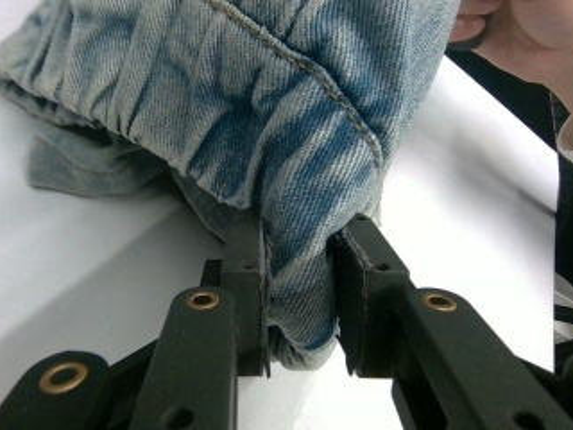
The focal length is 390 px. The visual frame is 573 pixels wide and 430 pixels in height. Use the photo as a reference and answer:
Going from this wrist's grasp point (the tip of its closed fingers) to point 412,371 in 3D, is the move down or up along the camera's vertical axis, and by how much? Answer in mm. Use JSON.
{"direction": "down", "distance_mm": 21}

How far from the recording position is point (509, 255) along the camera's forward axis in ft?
0.935

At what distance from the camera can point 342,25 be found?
0.278 ft

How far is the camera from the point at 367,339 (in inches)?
3.15

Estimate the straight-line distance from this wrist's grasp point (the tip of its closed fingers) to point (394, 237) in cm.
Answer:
13.1

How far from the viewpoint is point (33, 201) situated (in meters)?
0.134

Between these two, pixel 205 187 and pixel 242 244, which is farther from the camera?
pixel 205 187

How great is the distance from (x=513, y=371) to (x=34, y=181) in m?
0.153

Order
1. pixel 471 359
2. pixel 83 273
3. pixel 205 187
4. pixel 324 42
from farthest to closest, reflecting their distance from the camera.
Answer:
pixel 83 273
pixel 205 187
pixel 324 42
pixel 471 359

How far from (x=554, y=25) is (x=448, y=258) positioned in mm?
137

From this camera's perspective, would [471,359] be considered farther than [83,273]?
No

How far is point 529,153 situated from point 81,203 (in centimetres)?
42.7

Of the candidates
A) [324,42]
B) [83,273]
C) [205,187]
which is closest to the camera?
[324,42]

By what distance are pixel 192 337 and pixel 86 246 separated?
96mm

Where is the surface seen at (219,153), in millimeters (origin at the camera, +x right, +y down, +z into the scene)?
(-18, -17, 104)

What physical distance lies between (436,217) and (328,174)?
0.651 feet

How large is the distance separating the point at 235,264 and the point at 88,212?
9.2 centimetres

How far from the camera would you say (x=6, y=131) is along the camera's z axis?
0.142 metres

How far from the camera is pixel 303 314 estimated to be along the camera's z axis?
9.5cm

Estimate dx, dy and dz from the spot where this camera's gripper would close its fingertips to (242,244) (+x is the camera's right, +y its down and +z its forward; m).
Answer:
(-0.013, -0.001, -0.027)

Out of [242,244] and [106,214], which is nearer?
[242,244]

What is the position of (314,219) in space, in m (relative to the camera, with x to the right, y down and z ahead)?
(0.006, 0.001, 0.090)

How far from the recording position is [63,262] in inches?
5.07

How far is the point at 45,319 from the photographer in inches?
4.62

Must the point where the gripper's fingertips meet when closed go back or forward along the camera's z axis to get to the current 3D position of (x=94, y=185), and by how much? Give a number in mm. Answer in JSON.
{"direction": "forward", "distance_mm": 35}

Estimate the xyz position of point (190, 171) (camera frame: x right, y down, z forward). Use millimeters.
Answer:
(-28, -13, 110)

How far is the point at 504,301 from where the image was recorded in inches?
9.90
